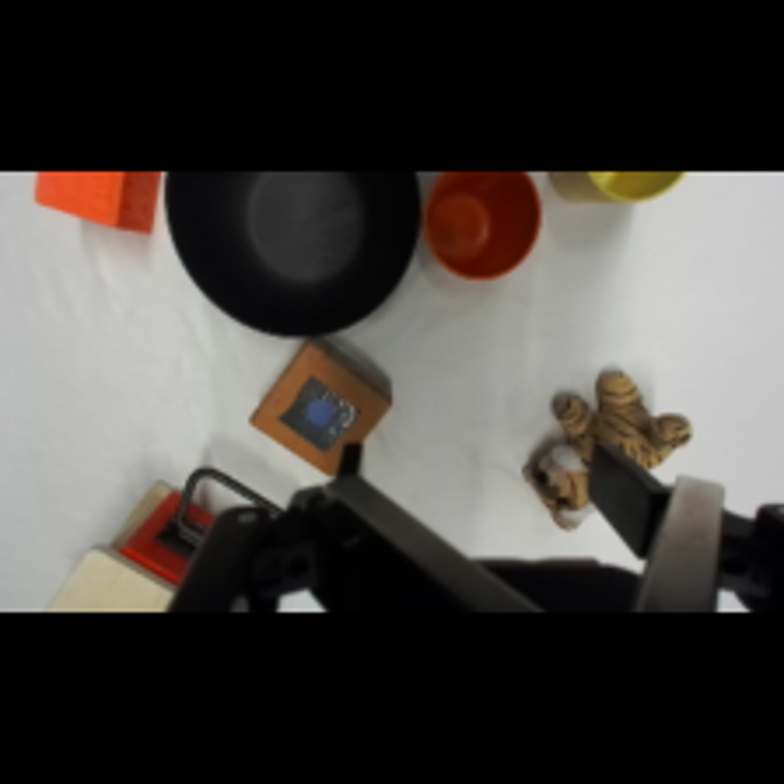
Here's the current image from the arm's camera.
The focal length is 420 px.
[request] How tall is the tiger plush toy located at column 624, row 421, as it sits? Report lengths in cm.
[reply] 7.4
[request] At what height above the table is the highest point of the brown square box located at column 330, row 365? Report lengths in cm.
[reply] 3.9
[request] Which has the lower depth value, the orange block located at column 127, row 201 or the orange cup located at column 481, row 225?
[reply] orange block
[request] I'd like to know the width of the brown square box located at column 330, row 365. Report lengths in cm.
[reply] 8.7
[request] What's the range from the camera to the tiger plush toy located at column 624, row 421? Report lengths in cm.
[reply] 38.2
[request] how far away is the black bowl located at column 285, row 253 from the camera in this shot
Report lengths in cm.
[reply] 35.9
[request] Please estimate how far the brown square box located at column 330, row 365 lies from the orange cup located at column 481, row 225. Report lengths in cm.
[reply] 17.6
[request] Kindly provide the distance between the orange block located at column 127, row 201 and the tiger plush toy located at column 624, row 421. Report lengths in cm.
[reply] 44.3
